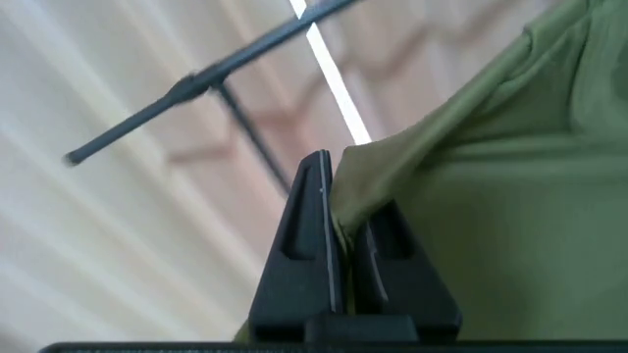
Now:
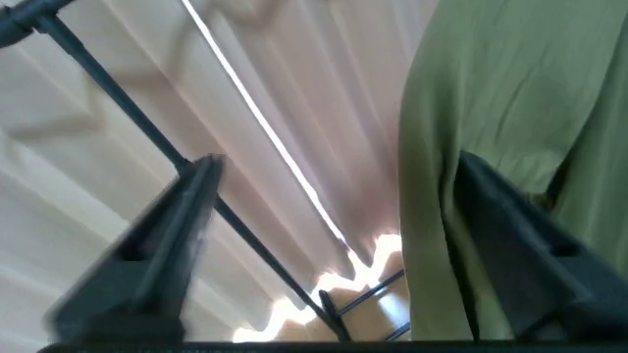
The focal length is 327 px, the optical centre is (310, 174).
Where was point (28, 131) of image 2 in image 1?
[181, 157]
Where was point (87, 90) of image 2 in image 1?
[228, 126]
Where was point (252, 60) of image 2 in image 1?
[374, 110]
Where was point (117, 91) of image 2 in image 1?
[255, 141]
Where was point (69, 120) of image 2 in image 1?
[210, 149]
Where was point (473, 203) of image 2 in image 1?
on the gripper
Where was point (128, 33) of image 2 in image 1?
[268, 81]
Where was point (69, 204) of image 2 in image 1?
[197, 217]
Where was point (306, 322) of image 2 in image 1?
out of view
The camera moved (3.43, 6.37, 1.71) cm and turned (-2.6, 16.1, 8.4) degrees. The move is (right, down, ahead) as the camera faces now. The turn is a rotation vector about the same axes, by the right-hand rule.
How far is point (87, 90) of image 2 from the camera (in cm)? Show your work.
Same point in image 1: (228, 126)
Lens distortion: small
Without the rotation = (228, 126) rotated by (2.6, -16.1, -8.4) degrees = (110, 125)
Shift in y = 125 - 90 = 35 px
Pixels from centre = 125 - 174 = -49 px
Depth = (focal length * move down - pixels from centre * move ahead) / shift = (327 * 6.37 - (-49) * 1.71) / 35 = (2082.99 - (-83.79)) / 35 = 2166.78 / 35 = 61.9 cm
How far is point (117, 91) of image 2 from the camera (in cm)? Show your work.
Same point in image 1: (255, 141)
Lens distortion: small
Without the rotation = (255, 141) rotated by (2.6, -16.1, -8.4) degrees = (147, 138)
Shift in y = 138 - 91 = 47 px
Pixels from centre = 138 - 174 = -36 px
Depth = (focal length * move down - pixels from centre * move ahead) / shift = (327 * 6.37 - (-36) * 1.71) / 47 = (2082.99 - (-61.56)) / 47 = 2144.55 / 47 = 45.6 cm
